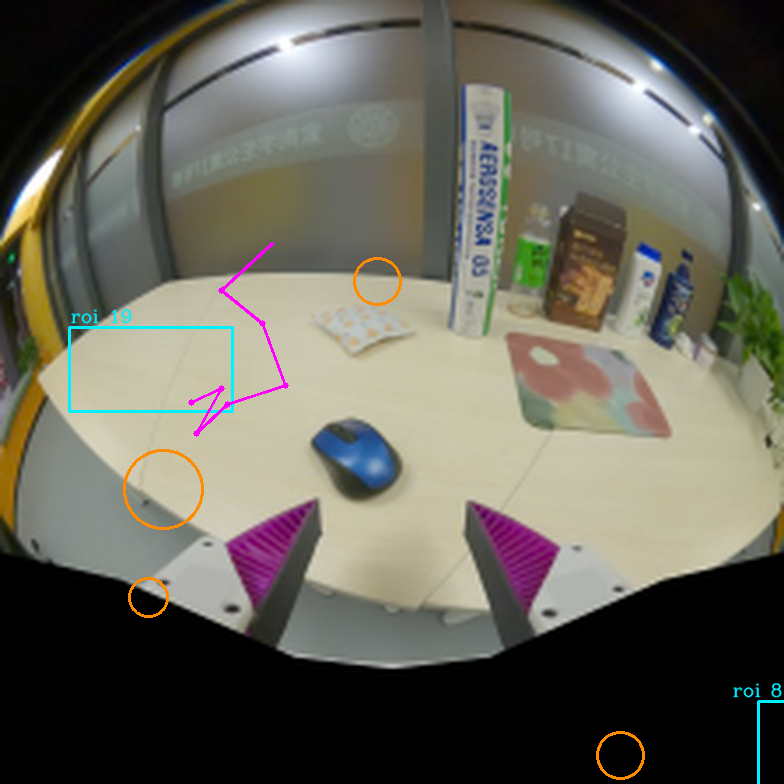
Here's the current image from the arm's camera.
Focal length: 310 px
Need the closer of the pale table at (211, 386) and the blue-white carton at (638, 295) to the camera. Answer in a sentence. Between the pale table at (211, 386) and the blue-white carton at (638, 295), the one that comes first in depth is the pale table.
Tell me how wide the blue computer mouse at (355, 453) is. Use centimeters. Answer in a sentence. A gripper closing on the blue computer mouse at (355, 453) needs an opening of about 5.4 cm.
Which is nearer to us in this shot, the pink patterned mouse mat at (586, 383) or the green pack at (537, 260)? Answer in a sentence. Looking at the pink patterned mouse mat at (586, 383) and the green pack at (537, 260), what sits nearer the lens is the pink patterned mouse mat.
